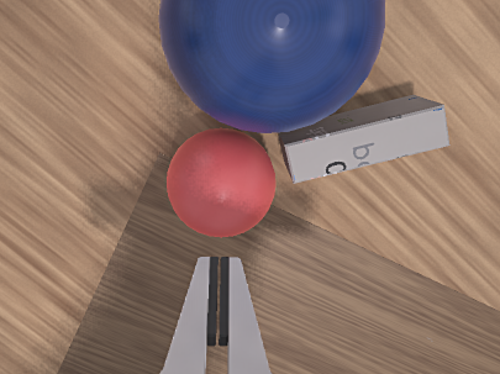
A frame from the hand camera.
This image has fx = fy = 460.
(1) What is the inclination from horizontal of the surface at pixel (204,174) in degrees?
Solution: 30
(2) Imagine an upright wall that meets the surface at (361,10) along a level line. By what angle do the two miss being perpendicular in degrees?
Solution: 37
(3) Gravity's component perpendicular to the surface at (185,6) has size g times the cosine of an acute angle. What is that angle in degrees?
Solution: 48
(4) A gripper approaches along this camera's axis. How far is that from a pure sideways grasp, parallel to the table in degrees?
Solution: 71
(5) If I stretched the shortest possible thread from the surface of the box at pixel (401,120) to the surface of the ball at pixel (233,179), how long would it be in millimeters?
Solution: 6
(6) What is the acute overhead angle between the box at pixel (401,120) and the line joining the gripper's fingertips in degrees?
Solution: 16
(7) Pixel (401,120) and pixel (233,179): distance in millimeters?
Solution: 65
